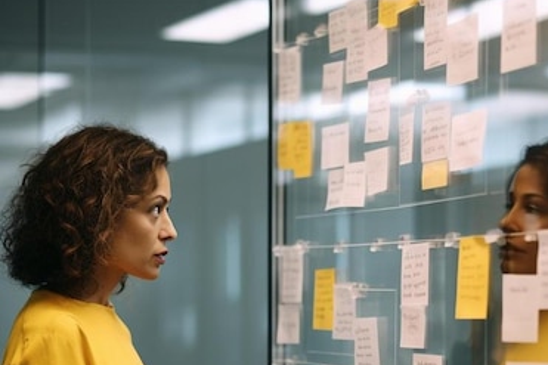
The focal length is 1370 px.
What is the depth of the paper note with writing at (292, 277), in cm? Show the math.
Edge pixels: (292, 245), (290, 304)
Real size ≈ 13.6 cm
Size in pixels = √((292 − 290)² + (304 − 245)²) = 59 px
Depth = focal length × real size ÷ size in pixels = 1370 × 13.6 ÷ 59 = 315.8 cm
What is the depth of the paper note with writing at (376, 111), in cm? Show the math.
Edge pixels: (381, 78), (376, 143)
Real size ≈ 13.1 cm
Size in pixels = √((381 − 376)² + (143 − 78)²) = 65 px
Depth = focal length × real size ÷ size in pixels = 1370 × 13.1 ÷ 65 = 276.1 cm
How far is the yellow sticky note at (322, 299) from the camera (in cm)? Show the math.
Edge pixels: (325, 268), (322, 331)
Real size ≈ 13.8 cm
Size in pixels = √((325 − 322)² + (331 − 268)²) = 63 px
Depth = focal length × real size ÷ size in pixels = 1370 × 13.8 ÷ 63 = 300.1 cm
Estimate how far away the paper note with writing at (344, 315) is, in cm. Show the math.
Edge pixels: (346, 282), (343, 340)
Real size ≈ 12.3 cm
Size in pixels = √((346 − 343)² + (340 − 282)²) = 58 px
Depth = focal length × real size ÷ size in pixels = 1370 × 12.3 ÷ 58 = 290.5 cm
